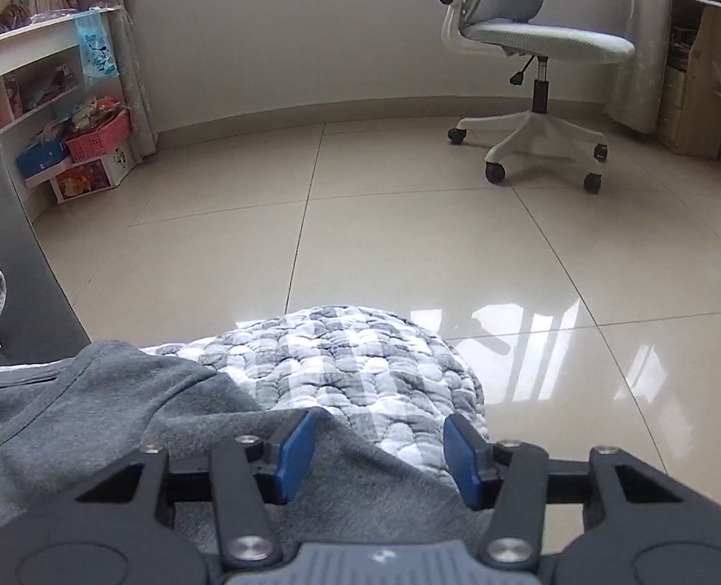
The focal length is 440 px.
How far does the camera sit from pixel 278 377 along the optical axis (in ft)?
0.70

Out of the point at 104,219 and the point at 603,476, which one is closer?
the point at 603,476

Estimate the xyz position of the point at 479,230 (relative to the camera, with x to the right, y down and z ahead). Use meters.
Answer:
(0.290, -0.153, 1.052)

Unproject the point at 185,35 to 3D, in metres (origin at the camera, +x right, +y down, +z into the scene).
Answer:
(-0.745, -1.091, 1.536)

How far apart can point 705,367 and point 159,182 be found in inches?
69.62

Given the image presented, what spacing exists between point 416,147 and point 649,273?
91.0 centimetres

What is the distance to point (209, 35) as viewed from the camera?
60.98 inches

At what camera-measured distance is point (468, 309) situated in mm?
837

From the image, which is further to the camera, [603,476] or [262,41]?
[262,41]

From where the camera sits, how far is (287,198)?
4.184 feet

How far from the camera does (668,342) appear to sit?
709mm

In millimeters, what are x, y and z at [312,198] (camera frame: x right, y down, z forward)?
(-141, -274, 1262)

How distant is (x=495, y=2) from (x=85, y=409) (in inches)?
55.70

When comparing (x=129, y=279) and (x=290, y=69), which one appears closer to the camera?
(x=129, y=279)

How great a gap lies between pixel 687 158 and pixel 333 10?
1.57m

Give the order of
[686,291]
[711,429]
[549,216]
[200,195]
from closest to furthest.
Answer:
[711,429]
[686,291]
[549,216]
[200,195]

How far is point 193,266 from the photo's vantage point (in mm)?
1047

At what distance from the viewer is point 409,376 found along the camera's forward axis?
0.22 meters

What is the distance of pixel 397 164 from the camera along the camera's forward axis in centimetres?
139.5

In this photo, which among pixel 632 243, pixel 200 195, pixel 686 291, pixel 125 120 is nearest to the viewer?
pixel 686 291

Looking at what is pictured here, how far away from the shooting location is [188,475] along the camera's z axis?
0.09 m

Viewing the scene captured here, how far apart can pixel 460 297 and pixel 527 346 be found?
176mm

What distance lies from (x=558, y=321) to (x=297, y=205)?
2.542 feet
